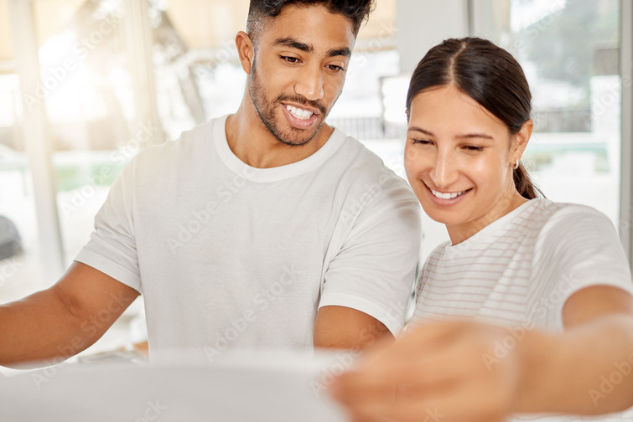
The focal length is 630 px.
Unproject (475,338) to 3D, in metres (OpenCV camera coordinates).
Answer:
(0.10, 0.08, 0.41)

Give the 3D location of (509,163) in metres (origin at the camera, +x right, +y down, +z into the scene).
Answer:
(0.33, -0.08, 1.09)

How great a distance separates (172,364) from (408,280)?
669 millimetres

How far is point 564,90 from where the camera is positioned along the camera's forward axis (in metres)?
4.41

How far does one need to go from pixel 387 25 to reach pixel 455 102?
3673 millimetres

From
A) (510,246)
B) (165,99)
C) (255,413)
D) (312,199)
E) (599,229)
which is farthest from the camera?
(165,99)

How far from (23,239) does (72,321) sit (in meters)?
4.71

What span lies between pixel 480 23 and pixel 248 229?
348cm

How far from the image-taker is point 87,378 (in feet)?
2.07

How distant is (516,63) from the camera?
1.12 metres

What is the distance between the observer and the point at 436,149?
1056 mm

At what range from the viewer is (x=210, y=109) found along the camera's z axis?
509 centimetres

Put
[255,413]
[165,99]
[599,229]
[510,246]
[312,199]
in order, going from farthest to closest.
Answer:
[165,99]
[312,199]
[510,246]
[599,229]
[255,413]

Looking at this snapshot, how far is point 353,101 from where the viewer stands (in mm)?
4805

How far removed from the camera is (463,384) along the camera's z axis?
40 cm

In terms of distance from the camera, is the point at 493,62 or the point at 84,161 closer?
the point at 493,62

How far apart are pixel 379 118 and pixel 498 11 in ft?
3.65

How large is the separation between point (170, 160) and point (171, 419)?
0.81 m

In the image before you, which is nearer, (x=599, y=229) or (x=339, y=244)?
(x=599, y=229)

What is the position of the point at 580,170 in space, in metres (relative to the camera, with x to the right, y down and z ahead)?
(1.84, -0.29, 4.48)

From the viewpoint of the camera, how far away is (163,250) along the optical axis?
1.26 m

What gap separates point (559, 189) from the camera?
4588 mm

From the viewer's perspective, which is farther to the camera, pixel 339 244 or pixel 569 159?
pixel 569 159
